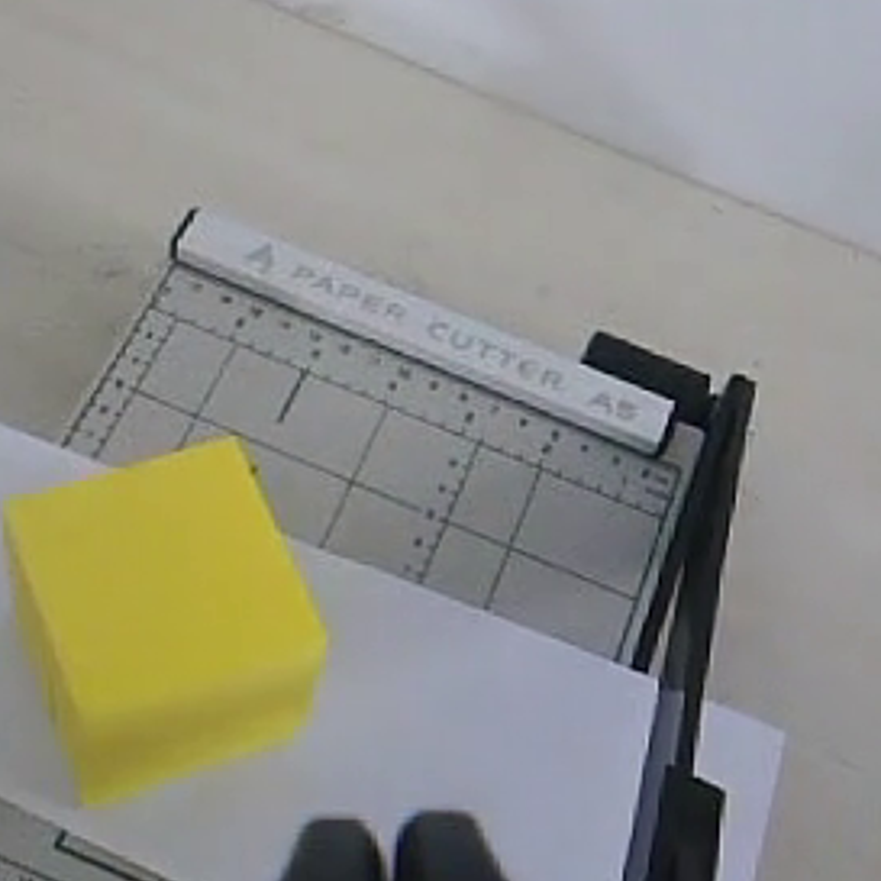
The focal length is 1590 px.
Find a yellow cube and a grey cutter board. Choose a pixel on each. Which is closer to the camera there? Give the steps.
Yellow cube: pixel (172, 627), depth ≈ 37.3 cm
Grey cutter board: pixel (408, 466), depth ≈ 47.9 cm
Compare the depths: 37.3 < 47.9
Answer: yellow cube
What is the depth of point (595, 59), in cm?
58.5
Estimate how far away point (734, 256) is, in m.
0.593
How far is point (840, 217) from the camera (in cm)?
59.7
